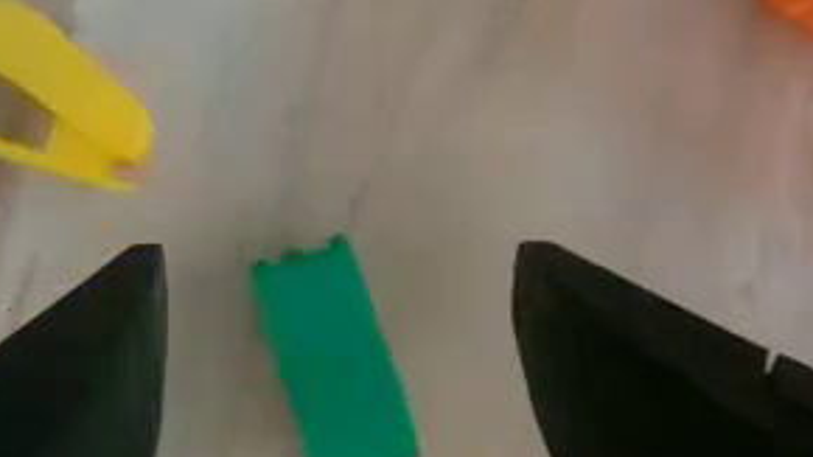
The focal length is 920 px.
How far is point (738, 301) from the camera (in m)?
0.166
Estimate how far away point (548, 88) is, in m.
0.167
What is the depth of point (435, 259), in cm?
16.2
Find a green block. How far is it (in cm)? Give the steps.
Location: (332, 374)
Edge pixels: (281, 383), (387, 347)
Apparent size = sqrt((387 - 281)^2 + (383 - 347)^2) = 112 px
Real size ≈ 1.7 cm
Distance = focal length * real size / apparent size = 920 * 1.7 / 112 = 14.0 cm
